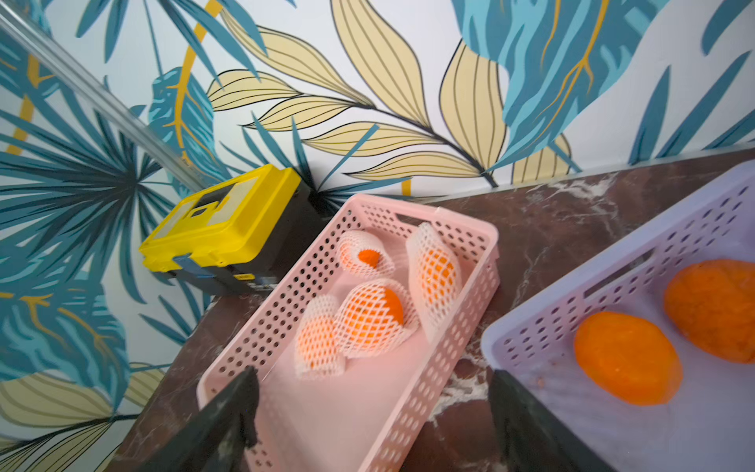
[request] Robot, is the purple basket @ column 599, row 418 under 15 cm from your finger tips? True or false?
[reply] false
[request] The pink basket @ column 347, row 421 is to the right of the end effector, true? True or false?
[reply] false
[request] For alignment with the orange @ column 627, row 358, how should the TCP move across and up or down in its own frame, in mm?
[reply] right: 190 mm; down: 78 mm
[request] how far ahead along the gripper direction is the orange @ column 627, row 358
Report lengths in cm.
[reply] approximately 7.6 cm
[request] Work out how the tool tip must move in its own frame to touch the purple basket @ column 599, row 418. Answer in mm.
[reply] right: 185 mm; down: 135 mm; forward: 69 mm
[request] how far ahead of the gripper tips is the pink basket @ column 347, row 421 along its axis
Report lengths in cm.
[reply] approximately 12.2 cm
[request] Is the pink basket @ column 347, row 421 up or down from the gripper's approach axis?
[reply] down
